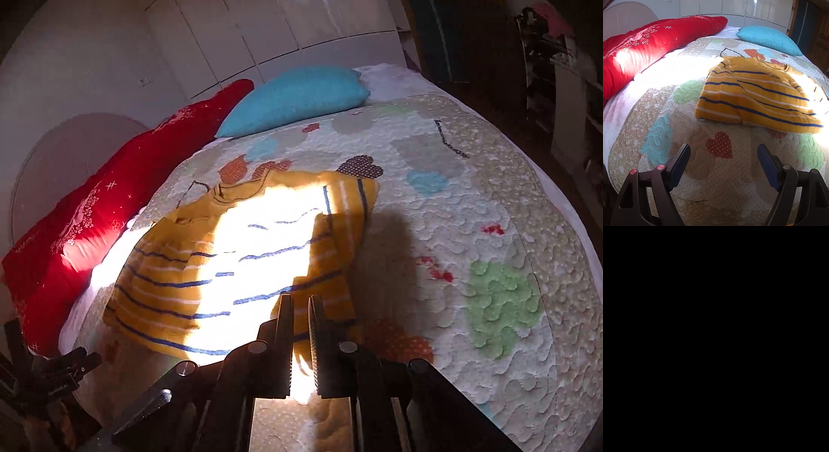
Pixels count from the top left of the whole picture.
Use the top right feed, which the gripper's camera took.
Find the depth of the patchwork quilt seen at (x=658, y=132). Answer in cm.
approx. 16.9 cm

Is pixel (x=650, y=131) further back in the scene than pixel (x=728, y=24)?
no

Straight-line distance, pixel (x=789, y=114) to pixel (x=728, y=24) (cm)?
approx. 219.6 cm

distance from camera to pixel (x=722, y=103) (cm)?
approx. 17.9 cm

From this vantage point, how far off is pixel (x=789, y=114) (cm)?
approx. 16.7 cm

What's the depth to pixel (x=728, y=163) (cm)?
approx. 14.0 cm

